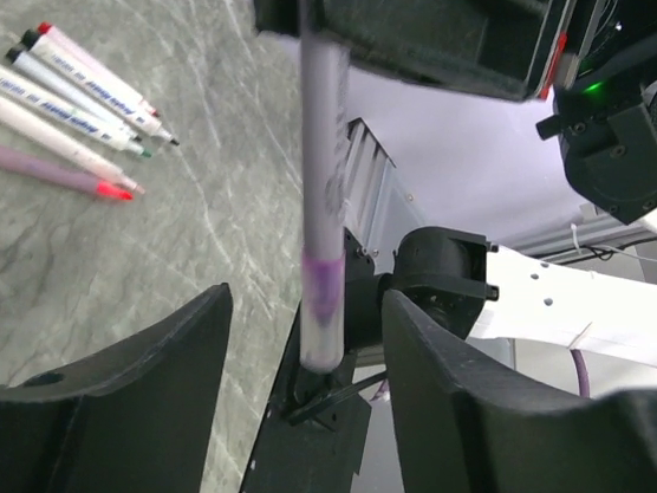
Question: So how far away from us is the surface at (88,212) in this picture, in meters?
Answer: ~0.278 meters.

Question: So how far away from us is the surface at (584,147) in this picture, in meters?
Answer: ~0.233 meters.

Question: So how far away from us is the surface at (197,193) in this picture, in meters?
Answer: ~0.353 meters.

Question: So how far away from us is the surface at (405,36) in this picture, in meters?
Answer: ~0.107 meters.

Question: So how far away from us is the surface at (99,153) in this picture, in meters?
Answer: ~0.294 meters.

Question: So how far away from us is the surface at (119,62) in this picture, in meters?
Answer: ~0.327 meters.

